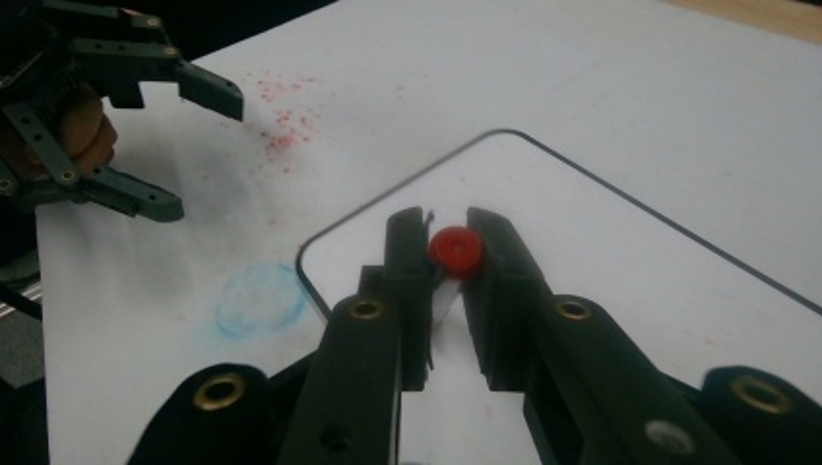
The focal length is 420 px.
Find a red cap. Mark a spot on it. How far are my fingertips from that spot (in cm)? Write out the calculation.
Where the fingertips would meet: at (443, 256), depth ≈ 11.2 cm
Red cap: at (454, 247), depth ≈ 9.0 cm
Ahead = object depth - fingertip depth = 9.0 - 11.2 = -2.2 cm
Right of the fingertips ≈ 0.1 cm
Down from the fingertips ≈ -0.3 cm
Distance = √(ahead² + right² + down²) = √((-2.2)² + 0.1² + (-0.3)²) = 2.2 cm
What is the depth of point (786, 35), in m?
0.30
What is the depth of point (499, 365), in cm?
8.0
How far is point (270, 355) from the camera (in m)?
0.20
